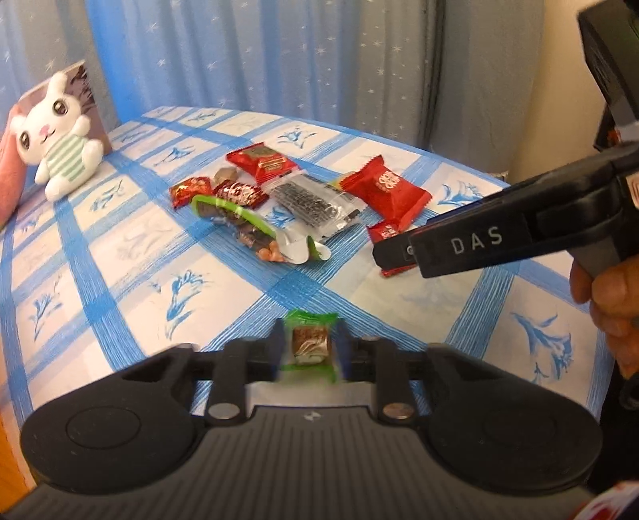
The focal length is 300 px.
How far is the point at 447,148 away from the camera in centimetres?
108.6

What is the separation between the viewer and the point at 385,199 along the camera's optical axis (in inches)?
9.18

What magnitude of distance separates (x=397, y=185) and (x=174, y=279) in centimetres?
19.1

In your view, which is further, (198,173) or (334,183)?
(198,173)

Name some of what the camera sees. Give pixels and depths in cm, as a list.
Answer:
- small green-wrapped candy (309, 345): 13.2 cm
- blue-checked tablecloth (119, 248): 24.2 cm

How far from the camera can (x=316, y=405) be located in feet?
0.470

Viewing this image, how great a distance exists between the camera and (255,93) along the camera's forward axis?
0.723 metres

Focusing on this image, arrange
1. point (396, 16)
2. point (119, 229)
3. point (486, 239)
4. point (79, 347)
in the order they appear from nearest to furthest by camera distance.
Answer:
point (486, 239) < point (79, 347) < point (119, 229) < point (396, 16)

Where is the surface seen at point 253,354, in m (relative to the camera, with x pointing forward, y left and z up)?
(0.095, 0.019, -0.034)

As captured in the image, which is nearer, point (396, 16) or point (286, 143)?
point (286, 143)

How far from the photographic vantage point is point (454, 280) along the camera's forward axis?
0.192 m

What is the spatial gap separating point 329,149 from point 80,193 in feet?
1.176

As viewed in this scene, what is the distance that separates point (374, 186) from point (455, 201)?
0.280 feet

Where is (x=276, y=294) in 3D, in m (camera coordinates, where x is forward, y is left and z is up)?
(0.198, 0.023, -0.027)

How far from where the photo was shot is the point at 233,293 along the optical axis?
0.201 m

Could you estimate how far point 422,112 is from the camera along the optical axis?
3.555 feet

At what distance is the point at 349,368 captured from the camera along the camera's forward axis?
96 mm

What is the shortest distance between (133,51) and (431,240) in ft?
2.576
